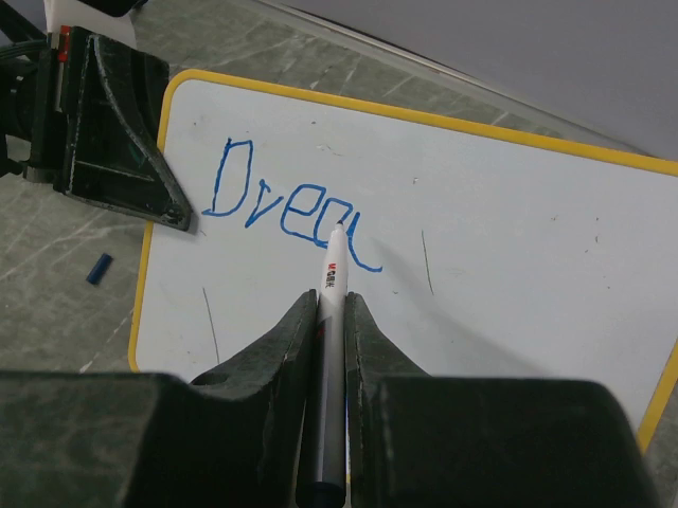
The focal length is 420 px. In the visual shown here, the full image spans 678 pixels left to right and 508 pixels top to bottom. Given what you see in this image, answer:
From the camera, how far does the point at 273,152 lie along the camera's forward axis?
0.229 meters

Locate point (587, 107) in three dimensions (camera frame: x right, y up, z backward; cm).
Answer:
(32.7, 19.7, -56.1)

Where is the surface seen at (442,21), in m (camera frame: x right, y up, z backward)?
(0.134, 0.325, -0.581)

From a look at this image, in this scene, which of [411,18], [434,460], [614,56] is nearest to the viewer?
[434,460]

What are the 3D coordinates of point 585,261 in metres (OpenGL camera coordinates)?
(0.109, -0.005, -0.189)

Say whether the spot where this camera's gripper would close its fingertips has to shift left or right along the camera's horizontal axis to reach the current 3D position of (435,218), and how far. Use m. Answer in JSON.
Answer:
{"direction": "right", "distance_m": 0.049}

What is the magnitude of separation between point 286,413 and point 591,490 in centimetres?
5.9

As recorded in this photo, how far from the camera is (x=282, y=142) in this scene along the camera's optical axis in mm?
227

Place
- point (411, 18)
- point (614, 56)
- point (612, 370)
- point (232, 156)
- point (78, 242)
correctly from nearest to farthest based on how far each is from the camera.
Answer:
1. point (612, 370)
2. point (232, 156)
3. point (614, 56)
4. point (78, 242)
5. point (411, 18)

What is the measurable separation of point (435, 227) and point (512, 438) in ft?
0.590

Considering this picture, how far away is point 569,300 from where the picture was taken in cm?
19.2

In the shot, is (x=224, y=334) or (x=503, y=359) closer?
(x=503, y=359)

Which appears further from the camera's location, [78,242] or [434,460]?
[78,242]

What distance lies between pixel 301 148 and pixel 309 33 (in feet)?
1.812

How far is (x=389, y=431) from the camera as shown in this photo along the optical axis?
0.104 ft

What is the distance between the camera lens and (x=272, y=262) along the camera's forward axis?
0.234m

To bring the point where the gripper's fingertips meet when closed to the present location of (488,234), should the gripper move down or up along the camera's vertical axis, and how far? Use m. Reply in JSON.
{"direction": "up", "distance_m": 0.027}

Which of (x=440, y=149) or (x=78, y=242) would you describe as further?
(x=78, y=242)

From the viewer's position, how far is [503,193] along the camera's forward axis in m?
0.196

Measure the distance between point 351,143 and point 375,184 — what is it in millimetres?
25

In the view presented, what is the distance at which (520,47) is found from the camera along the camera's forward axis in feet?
1.789

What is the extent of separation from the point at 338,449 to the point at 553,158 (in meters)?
0.165

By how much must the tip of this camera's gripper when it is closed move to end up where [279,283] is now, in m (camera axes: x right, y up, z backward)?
(-0.033, 0.001, -0.084)

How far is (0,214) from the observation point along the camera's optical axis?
1.921ft

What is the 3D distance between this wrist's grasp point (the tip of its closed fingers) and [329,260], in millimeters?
20

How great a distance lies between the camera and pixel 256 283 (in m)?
0.237

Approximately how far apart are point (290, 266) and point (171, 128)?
4.36 inches
